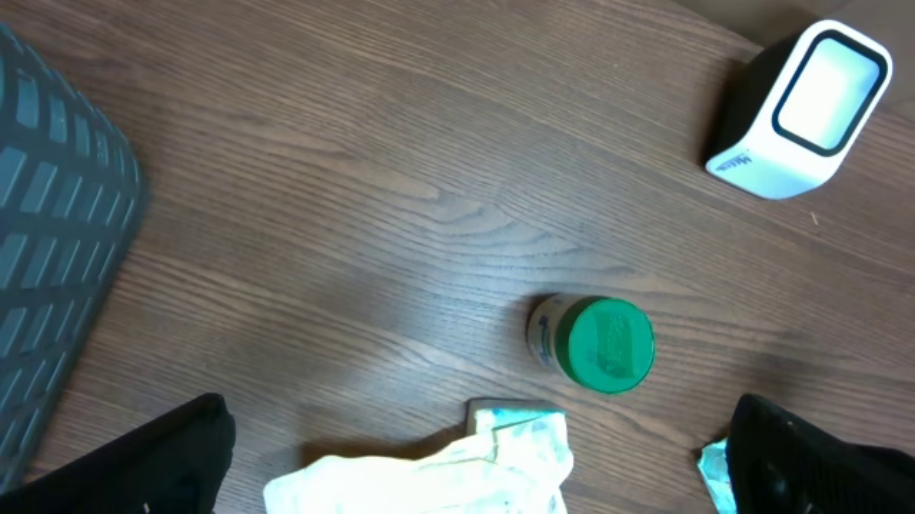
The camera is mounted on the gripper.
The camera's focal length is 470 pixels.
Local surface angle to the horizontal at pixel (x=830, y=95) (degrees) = 17
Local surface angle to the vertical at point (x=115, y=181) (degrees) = 7
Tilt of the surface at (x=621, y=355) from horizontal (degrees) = 1
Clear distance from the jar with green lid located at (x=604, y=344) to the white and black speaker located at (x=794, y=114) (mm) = 175
